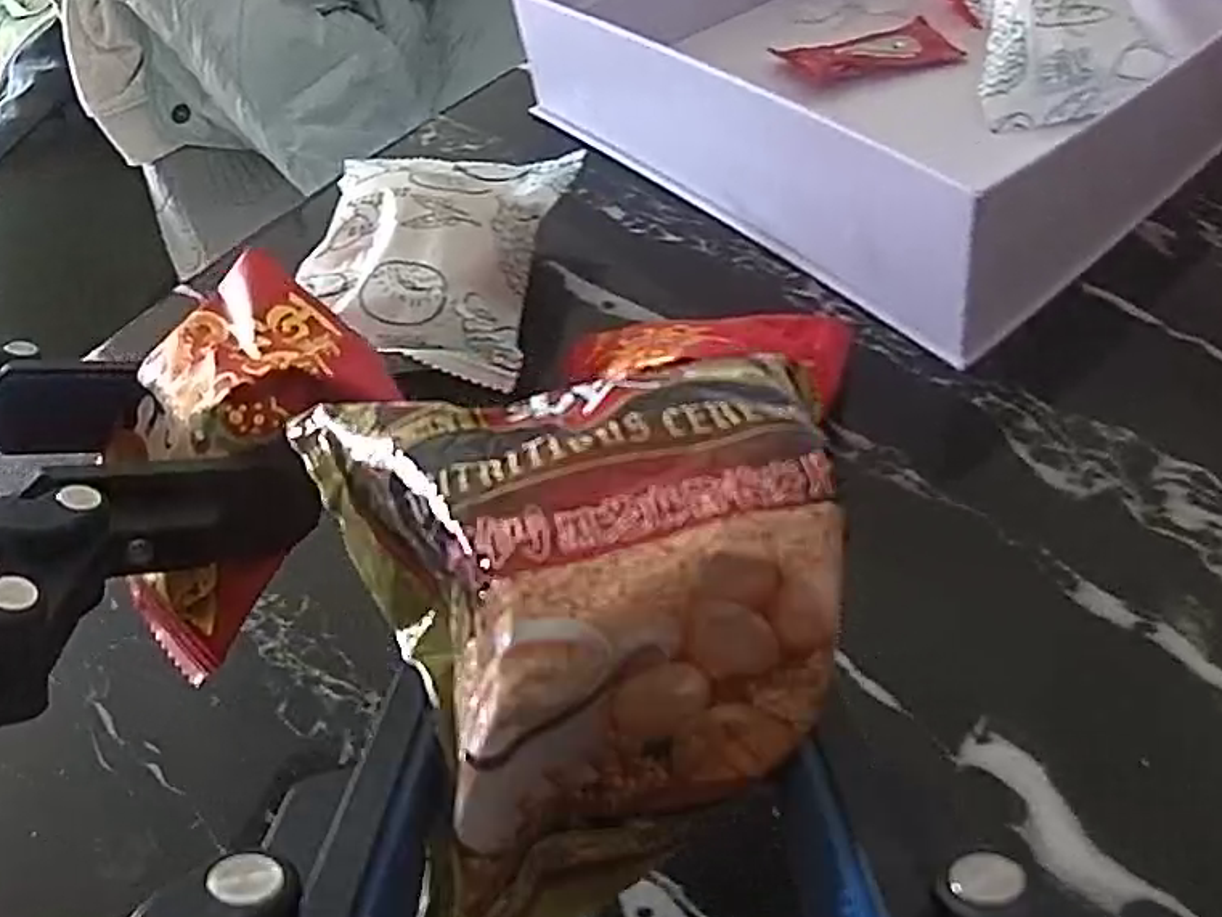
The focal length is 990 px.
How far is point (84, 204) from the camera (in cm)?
92.7
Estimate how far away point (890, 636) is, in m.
0.217
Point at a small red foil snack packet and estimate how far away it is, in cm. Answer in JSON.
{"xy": [917, 44], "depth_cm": 37.8}
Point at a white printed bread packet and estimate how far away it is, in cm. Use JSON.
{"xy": [426, 254], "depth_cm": 28.0}
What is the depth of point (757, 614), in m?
0.097
